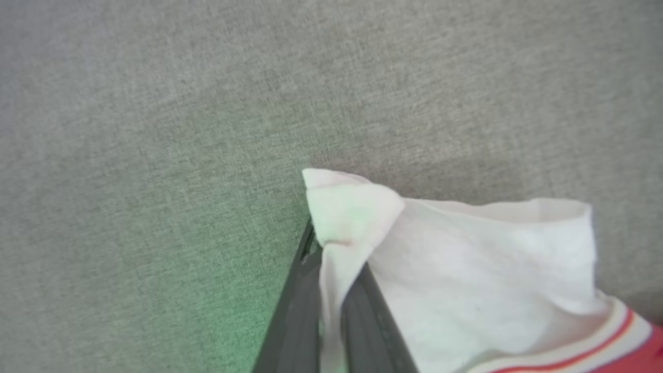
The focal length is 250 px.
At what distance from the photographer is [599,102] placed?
10.3 centimetres

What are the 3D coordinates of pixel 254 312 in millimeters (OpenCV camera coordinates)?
(-35, 63, 117)

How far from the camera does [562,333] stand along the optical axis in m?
0.099

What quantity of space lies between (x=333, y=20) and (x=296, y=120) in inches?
1.78

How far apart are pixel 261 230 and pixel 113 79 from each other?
9.6 centimetres

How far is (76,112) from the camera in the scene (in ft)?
0.377

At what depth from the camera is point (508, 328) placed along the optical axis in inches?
3.89

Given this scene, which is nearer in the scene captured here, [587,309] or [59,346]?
[587,309]

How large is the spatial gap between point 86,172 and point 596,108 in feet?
0.756

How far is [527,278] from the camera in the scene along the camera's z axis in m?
0.093

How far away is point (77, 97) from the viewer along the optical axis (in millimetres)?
114

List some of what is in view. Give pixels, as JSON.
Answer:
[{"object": "white sleeve", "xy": [466, 270]}]

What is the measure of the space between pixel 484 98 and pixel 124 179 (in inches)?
6.49

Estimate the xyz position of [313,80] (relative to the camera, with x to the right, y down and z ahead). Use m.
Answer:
(-0.007, -0.042, 0.112)

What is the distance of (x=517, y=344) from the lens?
100mm

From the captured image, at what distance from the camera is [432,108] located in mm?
109
